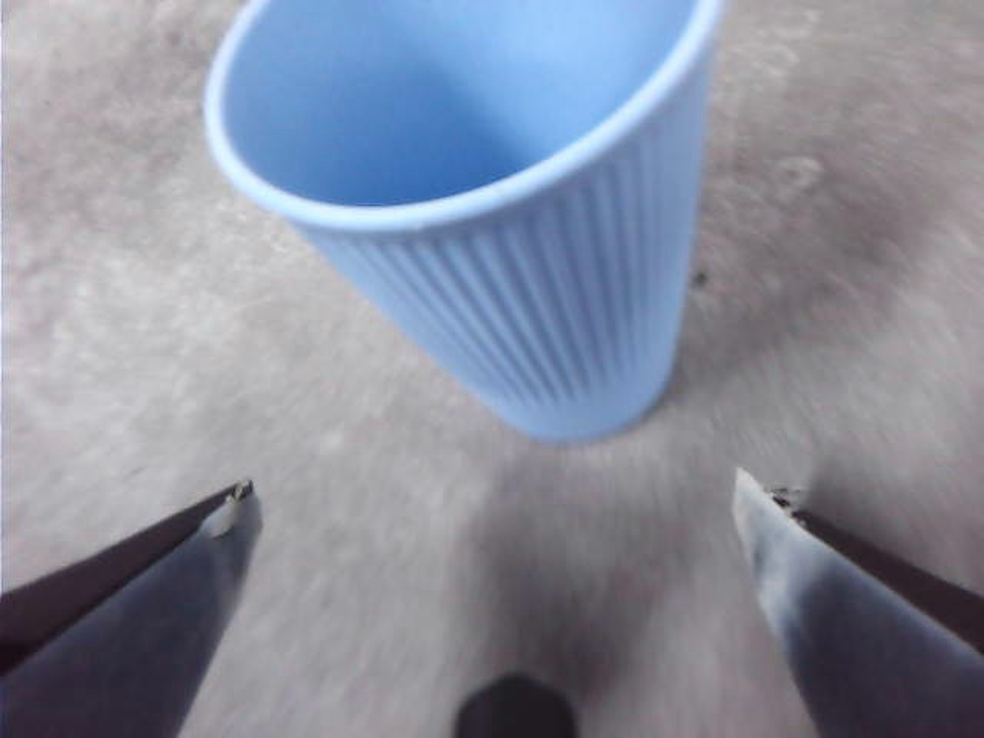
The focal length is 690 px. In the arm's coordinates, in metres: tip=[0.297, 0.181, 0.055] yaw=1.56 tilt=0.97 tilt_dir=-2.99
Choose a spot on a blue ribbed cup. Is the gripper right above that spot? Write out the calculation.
Blue ribbed cup: at (489, 162)
Going straight down, the gripper lands at: (542, 568)
Gap right in the image ≈ -0.003 m
Gap up in the image ≈ 0.085 m
Image right, in the arm's axes = (cos(yaw), sin(yaw)) = (cos(1.56), sin(1.56)) = (0.011, 1.000)
Image up, in the arm's axes = (-sin(yaw), cos(yaw)) = (-1.000, 0.011)
Move = gap right · image right + gap up · image up = -0.003 · (0.011, 1.000) + 0.085 · (-1.000, 0.011) = (-0.085, -0.002) m
New position = tip + move = (0.297, 0.181) + (-0.085, -0.002) = (0.212, 0.179) m
Distance to move = √((-0.085)² + (-0.002)²) = 0.085 m
Lined up (within 0.02 m)? 0.085 ≥ 0.02, so no
